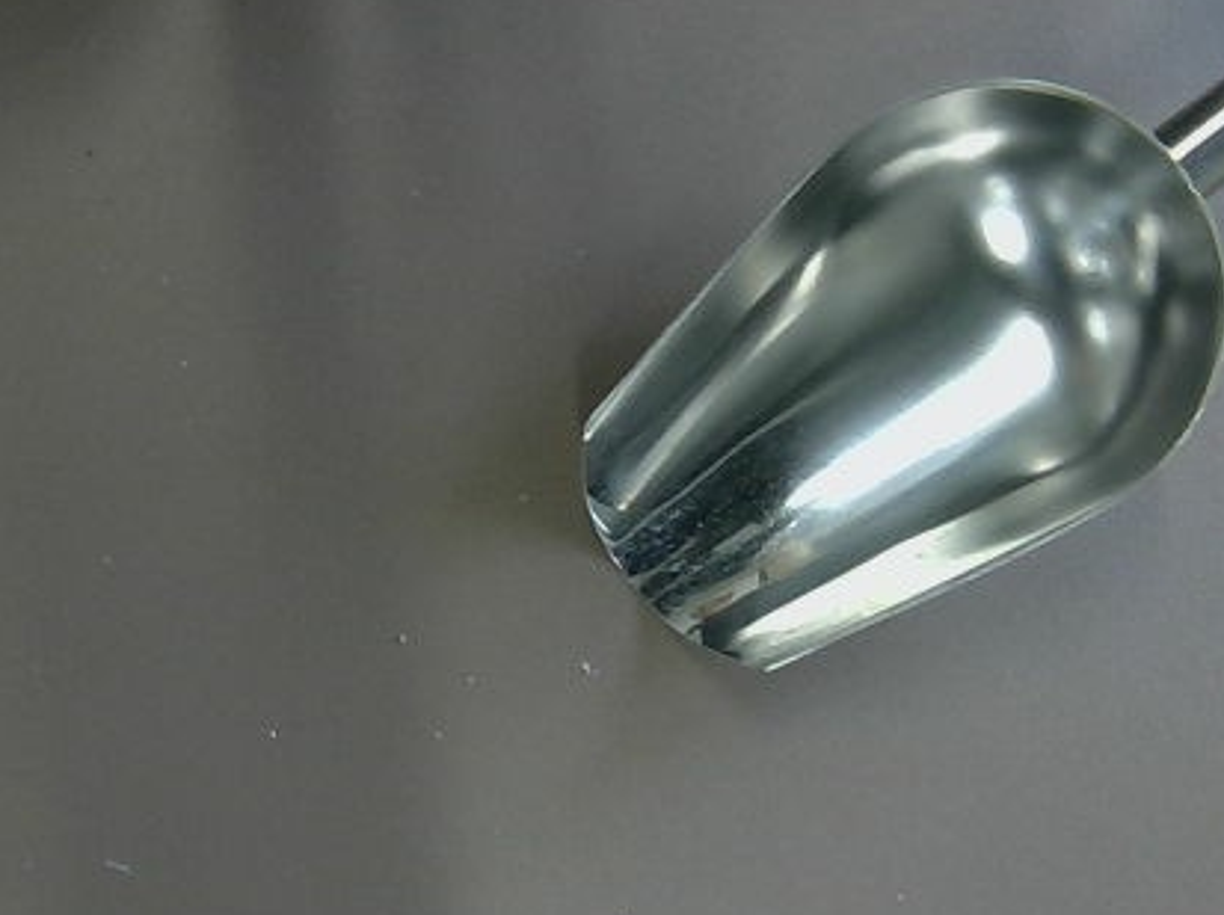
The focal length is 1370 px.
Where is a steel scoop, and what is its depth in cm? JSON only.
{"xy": [920, 377], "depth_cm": 30.1}
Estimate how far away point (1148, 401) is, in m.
0.297
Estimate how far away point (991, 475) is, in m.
0.302
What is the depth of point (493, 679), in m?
0.324
